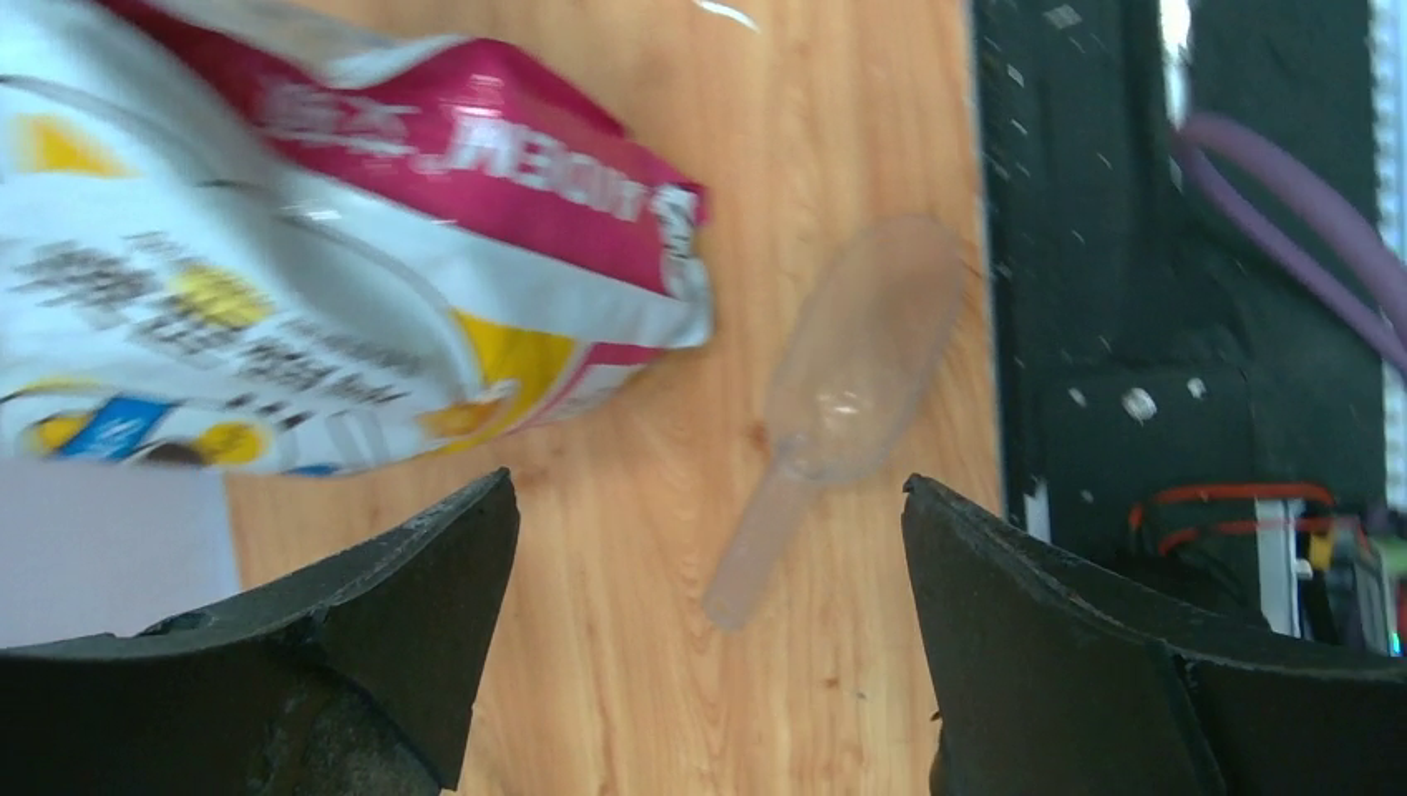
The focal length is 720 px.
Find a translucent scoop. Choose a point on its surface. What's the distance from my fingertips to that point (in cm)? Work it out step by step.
Where the fingertips would meet: pixel (709, 489), depth ≈ 14.9 cm
Translucent scoop: pixel (851, 377), depth ≈ 34.0 cm
Forward = object depth - fingertip depth = 34.0 - 14.9 = 19.1 cm
Right of the fingertips ≈ 6.5 cm
Down from the fingertips ≈ -3.1 cm
Distance = sqrt(forward^2 + right^2 + down^2) = sqrt(19.1^2 + 6.5^2 + (-3.1)^2) = 20.4 cm
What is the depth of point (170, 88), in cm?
18.5
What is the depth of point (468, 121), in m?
0.255
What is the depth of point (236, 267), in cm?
20.8
